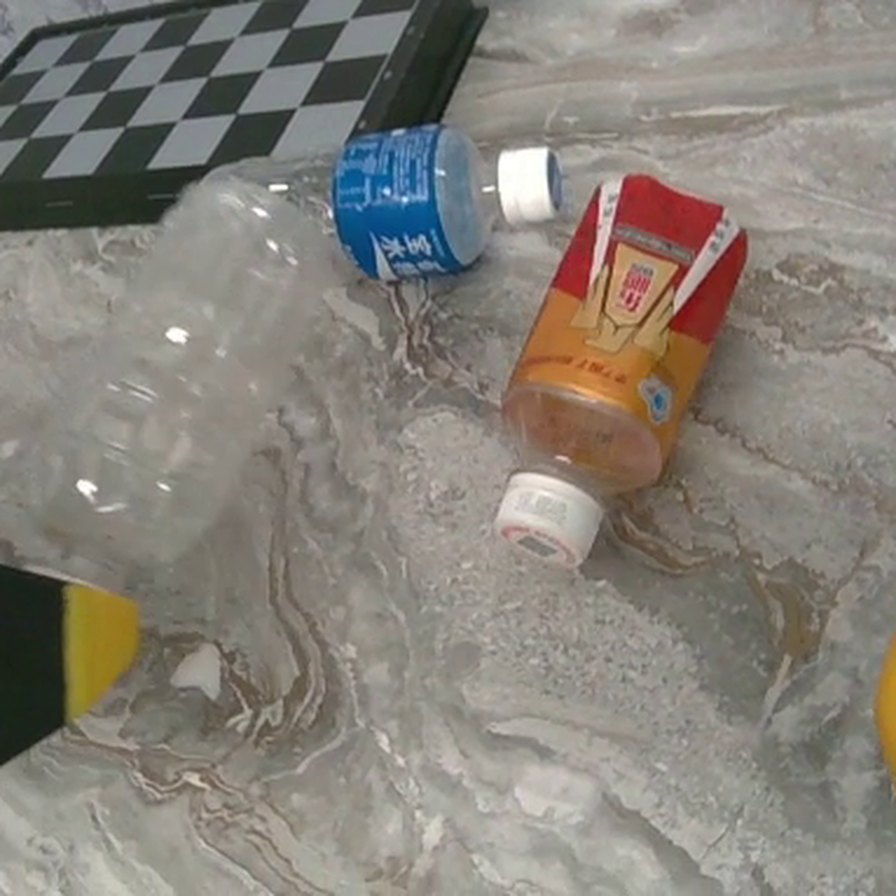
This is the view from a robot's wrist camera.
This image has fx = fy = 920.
Q: Which direction, right or left, is a sideways-moving arm going if it passes over the orange bottle at column 616, row 347 before the blue-labelled bottle at column 405, row 204?
A: left
Q: Which way do you tap the orange bottle at column 616, row 347, right or left in this view, to open the gap between it and the blue-labelled bottle at column 405, row 204?
A: right
